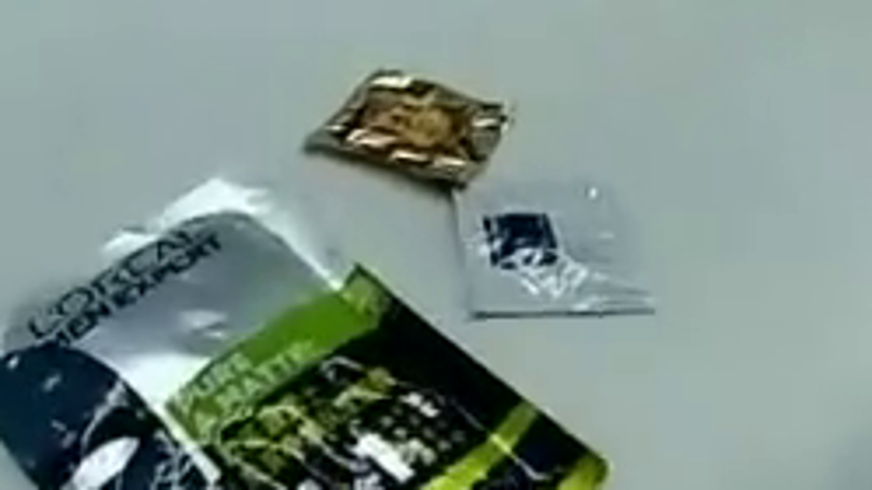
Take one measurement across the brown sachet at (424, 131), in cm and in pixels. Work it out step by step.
Actual span ~ 6.3 cm
Opposite edges: (339, 106), (491, 151)
Span in the image = sqrt((491 - 339)**2 + (151 - 106)**2) = 159 px
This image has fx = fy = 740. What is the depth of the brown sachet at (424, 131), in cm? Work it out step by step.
Depth = focal length * actual span / span in the image = 740 * 6.3 / 159 = 29.3 cm
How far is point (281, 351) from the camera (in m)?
0.201
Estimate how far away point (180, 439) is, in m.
0.177
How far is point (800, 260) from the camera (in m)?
0.274
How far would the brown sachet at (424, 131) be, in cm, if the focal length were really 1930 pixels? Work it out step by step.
Depth = focal length * actual span / span in the image = 1930 * 6.3 / 159 = 76.5 cm
